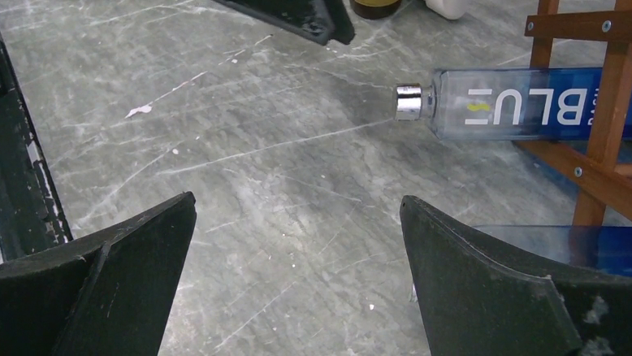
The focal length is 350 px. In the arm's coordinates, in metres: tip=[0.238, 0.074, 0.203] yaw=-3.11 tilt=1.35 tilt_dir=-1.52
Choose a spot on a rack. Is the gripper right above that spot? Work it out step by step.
Rack: at (603, 177)
Where the gripper would land: (322, 279)
Gap right in the picture ≈ 0.203 m
Gap up in the picture ≈ 0.048 m
Picture right, in the arm's axes = (cos(yaw), sin(yaw)) = (cos(-3.11), sin(-3.11)) = (-1.000, -0.032)
Picture up, in the arm's axes = (-sin(yaw), cos(yaw)) = (0.032, -1.000)
Move = gap right × picture right + gap up × picture up = 0.203 × (-1.000, -0.032) + 0.048 × (0.032, -1.000) = (-0.201, -0.054) m
Target = tip + move = (0.238, 0.074) + (-0.201, -0.054) = (0.037, 0.020) m
Distance to move = √((-0.201)² + (-0.054)²) = 0.208 m
Lined up (within 0.02 m)? 0.208 ≥ 0.02, so no
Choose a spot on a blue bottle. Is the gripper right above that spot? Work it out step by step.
Blue bottle: at (512, 104)
Where the gripper would land: (322, 279)
Gap right in the picture ≈ 0.164 m
Gap up in the picture ≈ 0.120 m
Picture right, in the arm's axes = (cos(yaw), sin(yaw)) = (cos(-3.11), sin(-3.11)) = (-1.000, -0.032)
Picture up, in the arm's axes = (-sin(yaw), cos(yaw)) = (0.032, -1.000)
Move = gap right × picture right + gap up × picture up = 0.164 × (-1.000, -0.032) + 0.120 × (0.032, -1.000) = (-0.160, -0.125) m
Target = tip + move = (0.238, 0.074) + (-0.160, -0.125) = (0.078, -0.051) m
Distance to move = √((-0.160)² + (-0.125)²) = 0.203 m
Lined up (within 0.02 m)? 0.203 ≥ 0.02, so no
